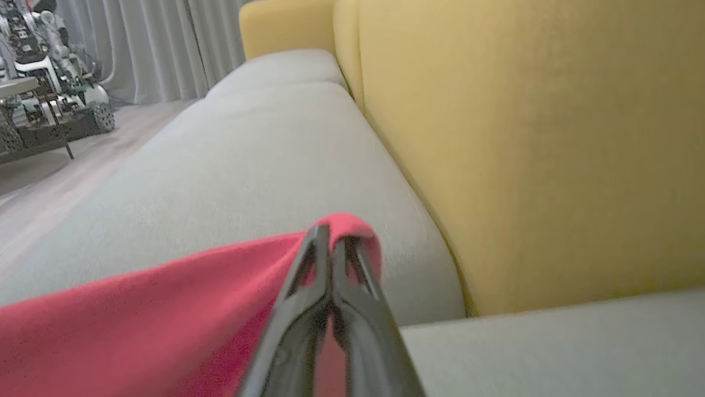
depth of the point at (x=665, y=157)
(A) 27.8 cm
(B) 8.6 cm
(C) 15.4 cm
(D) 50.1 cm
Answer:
A
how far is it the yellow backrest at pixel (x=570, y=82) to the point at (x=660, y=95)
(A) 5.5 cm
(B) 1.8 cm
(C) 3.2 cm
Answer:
A
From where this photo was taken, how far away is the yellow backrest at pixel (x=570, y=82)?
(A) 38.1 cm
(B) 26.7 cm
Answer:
B
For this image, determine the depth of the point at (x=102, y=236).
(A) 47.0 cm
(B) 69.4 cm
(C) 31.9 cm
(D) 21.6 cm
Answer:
A
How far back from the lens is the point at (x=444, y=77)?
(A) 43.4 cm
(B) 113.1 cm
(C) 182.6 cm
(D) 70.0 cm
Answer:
A
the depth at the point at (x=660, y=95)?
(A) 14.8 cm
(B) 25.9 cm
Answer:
B
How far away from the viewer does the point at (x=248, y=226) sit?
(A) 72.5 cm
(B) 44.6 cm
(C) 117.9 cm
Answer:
B
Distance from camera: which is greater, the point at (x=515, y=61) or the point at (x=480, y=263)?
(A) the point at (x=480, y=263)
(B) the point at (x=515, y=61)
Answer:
A
